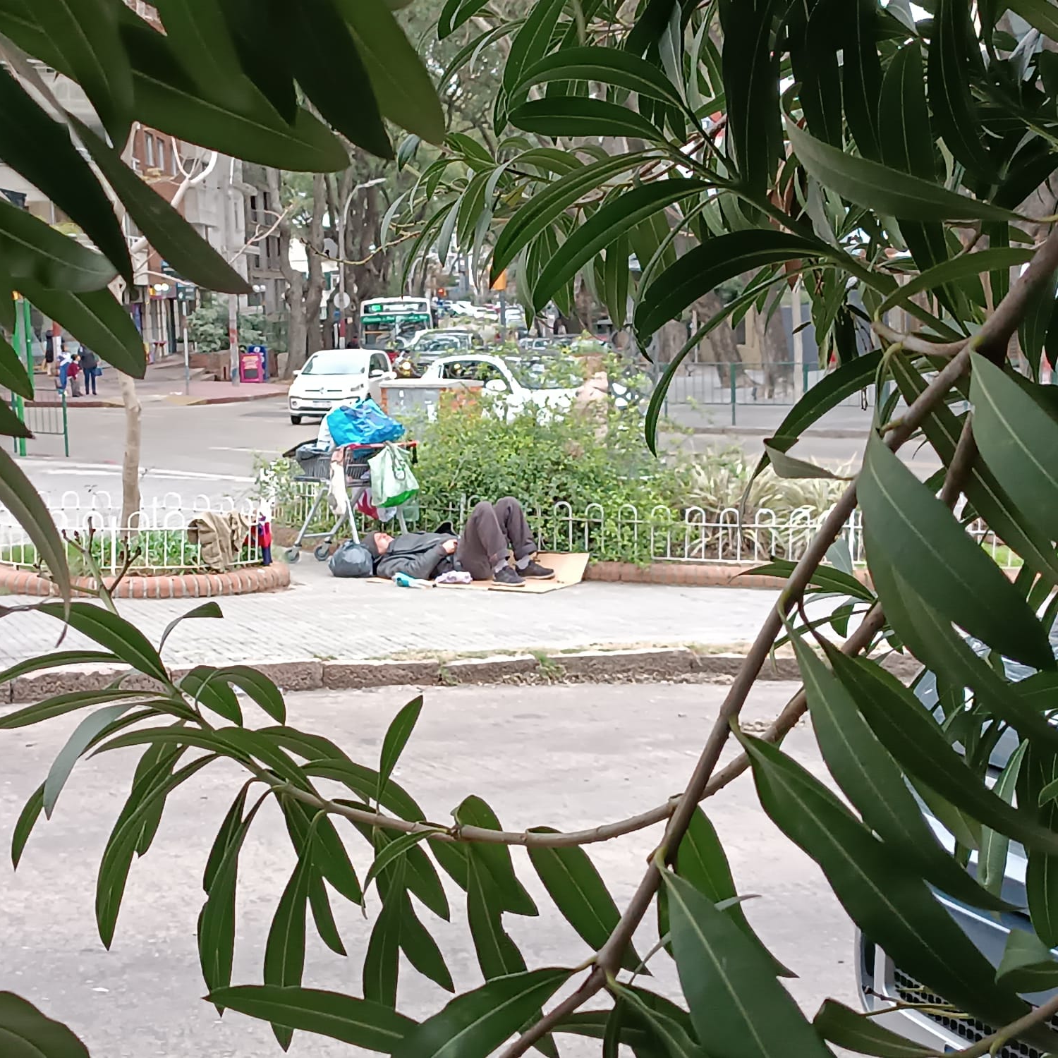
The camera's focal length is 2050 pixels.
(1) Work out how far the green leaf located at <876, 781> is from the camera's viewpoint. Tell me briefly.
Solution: The estimated depth of the green leaf located at <876, 781> from the camera is 0.660 m.
